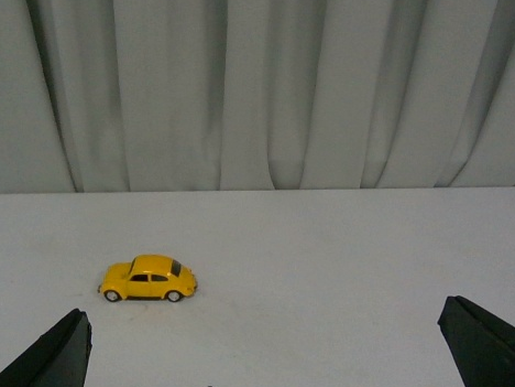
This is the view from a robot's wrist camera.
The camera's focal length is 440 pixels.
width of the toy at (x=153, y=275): 46 mm
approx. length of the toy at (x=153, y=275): 98 mm
